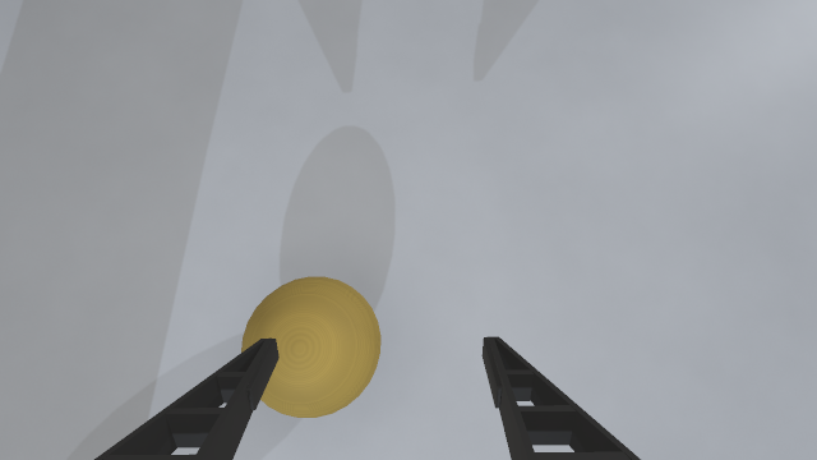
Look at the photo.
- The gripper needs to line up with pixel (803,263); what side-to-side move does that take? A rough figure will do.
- 23 centimetres to the right
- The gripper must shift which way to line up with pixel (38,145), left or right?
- left
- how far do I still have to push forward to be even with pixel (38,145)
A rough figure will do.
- 11 centimetres
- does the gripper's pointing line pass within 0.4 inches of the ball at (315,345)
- no
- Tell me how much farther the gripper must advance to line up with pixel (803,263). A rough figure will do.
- 10 centimetres
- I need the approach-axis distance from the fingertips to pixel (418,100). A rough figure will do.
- 14 centimetres
